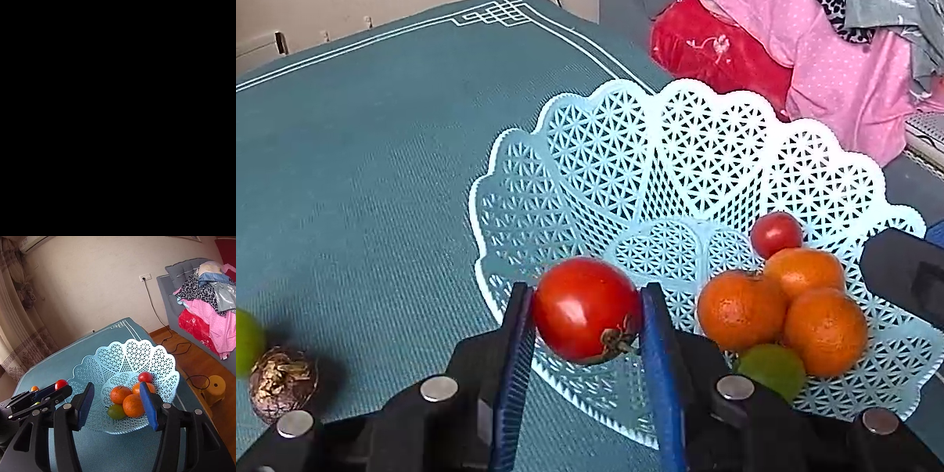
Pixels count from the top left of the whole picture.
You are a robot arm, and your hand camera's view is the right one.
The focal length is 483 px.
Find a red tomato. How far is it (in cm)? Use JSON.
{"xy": [587, 309], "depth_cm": 10.8}
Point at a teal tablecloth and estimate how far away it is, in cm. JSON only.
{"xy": [291, 173], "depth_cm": 29.4}
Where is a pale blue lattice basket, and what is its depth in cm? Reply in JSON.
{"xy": [589, 150], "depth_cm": 25.9}
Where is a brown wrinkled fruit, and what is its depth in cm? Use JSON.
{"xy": [283, 383], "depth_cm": 16.2}
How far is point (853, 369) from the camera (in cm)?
17.1
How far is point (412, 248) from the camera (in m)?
0.25
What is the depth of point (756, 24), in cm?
125.6
